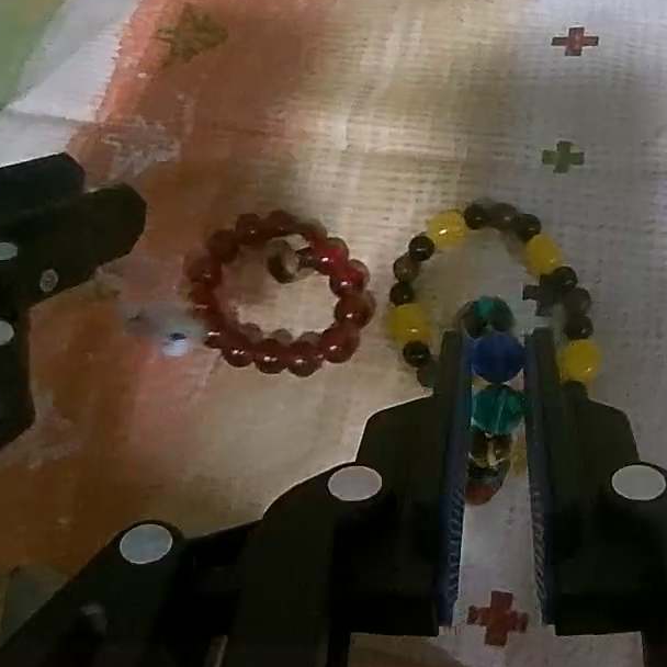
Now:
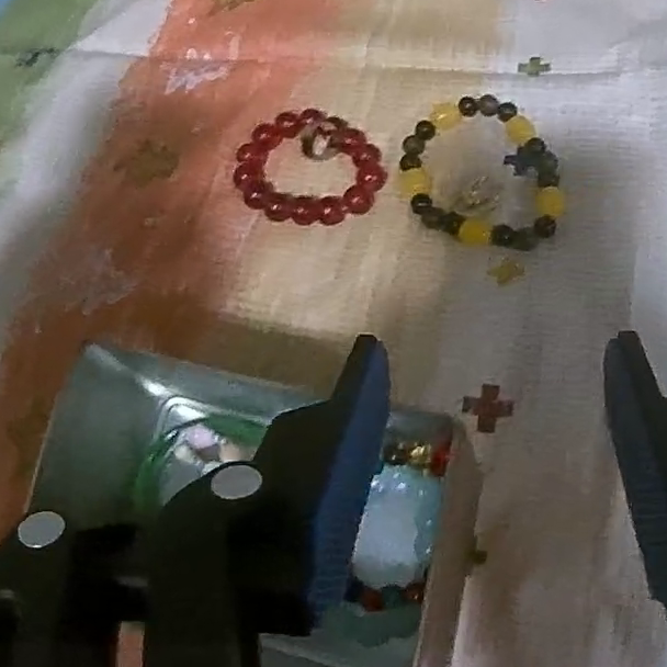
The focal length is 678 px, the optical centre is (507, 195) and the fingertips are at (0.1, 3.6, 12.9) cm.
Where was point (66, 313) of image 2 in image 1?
[11, 466]
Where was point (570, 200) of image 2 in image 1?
[605, 358]
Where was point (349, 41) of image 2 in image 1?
[327, 111]
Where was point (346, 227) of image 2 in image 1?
[321, 380]
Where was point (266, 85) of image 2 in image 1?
[224, 171]
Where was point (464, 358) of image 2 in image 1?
[470, 563]
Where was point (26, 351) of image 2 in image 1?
out of view
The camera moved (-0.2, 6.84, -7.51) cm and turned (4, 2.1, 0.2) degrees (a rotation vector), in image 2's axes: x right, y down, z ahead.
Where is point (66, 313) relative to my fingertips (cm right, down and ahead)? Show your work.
Same point in image 1: (11, 466)
Lens distortion: too large to triangulate
Depth by eye ≈ 26.4 cm
Right of the camera ≈ -20.6 cm
Down from the camera ≈ 5.5 cm
From the fingertips = (right, down, depth) - fingertips = (-20.6, 5.5, 26.4) - (0.1, 3.6, 12.9) = (-20.7, 1.9, 13.5) cm
Between the fingers? no
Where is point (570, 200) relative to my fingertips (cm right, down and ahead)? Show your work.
Same point in image 1: (605, 358)
Lens distortion: small
Corrected for the turn = (605, 358) rotated by (-4, -2.1, -0.2) degrees = (582, 408)
Parallax in y = 408 - 200 = 208 px
Pixels from centre = 408 - 195 = 213 px
Depth = (focal length · move down - pixels from centre · move ahead) / parallax = (678 · 6.84 - 213 · (-7.51)) / 208 = (4637.52 - (-1599.63)) / 208 = 6237.15 / 208 = 30.0 cm
Right of the camera = (x - centre x) · depth / focal length = (570 - 507) · 30.0 / 678 = 2.8 cm
Down from the camera = (y - centre y) · depth / focal length = (200 - 195) · 30.0 / 678 = 0.2 cm
From the fingertips = (right, down, depth) - fingertips = (2.8, 0.2, 30.0) - (0.1, 3.6, 12.9) = (2.7, -3.4, 17.1) cm
Between the fingers? no
